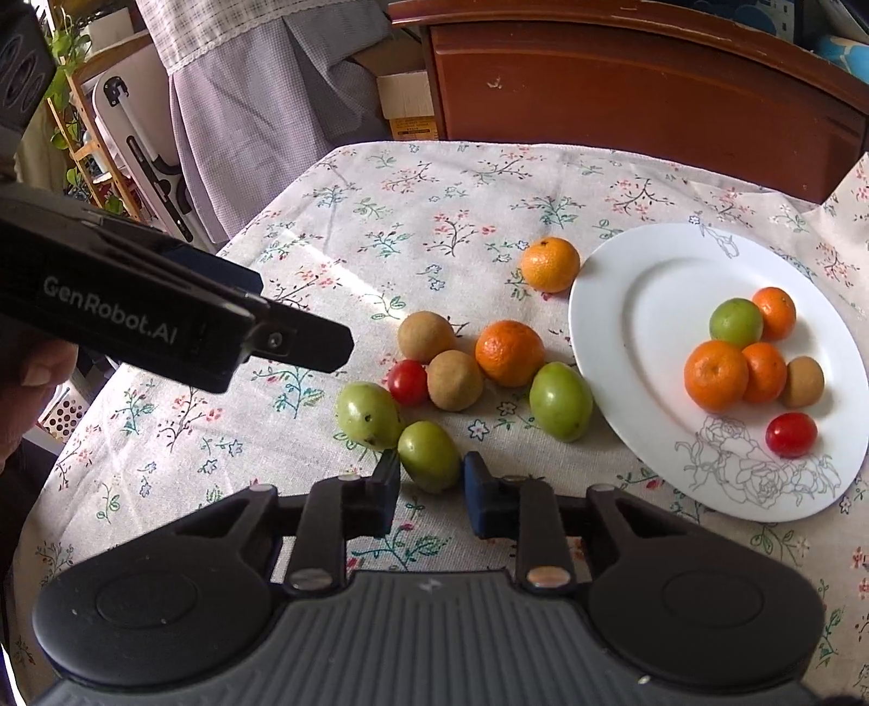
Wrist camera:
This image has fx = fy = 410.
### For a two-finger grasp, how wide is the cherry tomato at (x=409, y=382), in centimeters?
1.9 centimeters

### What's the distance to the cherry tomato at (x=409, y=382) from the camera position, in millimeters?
186 millimeters

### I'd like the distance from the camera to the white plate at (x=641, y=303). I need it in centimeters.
20.5 centimeters

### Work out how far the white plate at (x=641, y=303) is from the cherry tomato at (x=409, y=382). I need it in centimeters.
13.8 centimeters

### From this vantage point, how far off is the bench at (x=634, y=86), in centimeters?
25.4 centimeters

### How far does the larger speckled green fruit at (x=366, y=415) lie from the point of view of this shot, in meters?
0.169 meters

